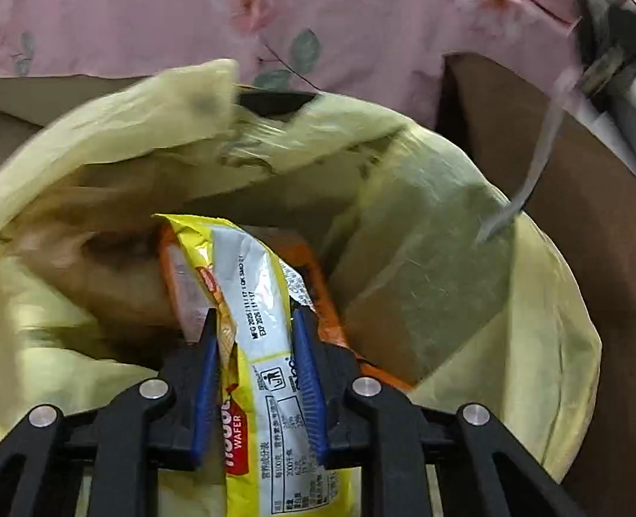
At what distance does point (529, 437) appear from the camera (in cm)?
9.2

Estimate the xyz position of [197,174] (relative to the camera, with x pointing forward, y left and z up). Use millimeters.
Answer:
(169, 59, 41)

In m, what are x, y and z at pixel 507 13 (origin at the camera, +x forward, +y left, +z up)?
(0.307, -0.235, 0.269)

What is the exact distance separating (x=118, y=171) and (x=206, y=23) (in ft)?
1.359

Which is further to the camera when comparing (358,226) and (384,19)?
(384,19)

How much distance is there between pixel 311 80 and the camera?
1.479ft

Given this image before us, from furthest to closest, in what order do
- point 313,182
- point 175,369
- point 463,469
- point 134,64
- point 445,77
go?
point 134,64 → point 445,77 → point 313,182 → point 175,369 → point 463,469

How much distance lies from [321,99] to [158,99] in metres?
0.085

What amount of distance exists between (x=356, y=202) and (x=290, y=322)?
0.112 metres

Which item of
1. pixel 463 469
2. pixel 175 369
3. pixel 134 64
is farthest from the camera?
pixel 134 64

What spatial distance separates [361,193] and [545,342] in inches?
5.00

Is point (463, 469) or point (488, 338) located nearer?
point (463, 469)

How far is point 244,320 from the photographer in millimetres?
103

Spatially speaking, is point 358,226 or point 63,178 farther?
point 358,226

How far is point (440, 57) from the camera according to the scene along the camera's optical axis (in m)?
0.373

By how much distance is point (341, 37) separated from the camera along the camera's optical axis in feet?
1.289

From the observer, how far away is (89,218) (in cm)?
10.7

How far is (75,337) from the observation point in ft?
0.309

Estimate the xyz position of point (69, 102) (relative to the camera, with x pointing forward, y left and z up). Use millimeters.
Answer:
(574, 505, 323)

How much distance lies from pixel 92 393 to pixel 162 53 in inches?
21.24

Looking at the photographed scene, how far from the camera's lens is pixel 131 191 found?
124 mm

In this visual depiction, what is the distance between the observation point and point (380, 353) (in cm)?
22.5
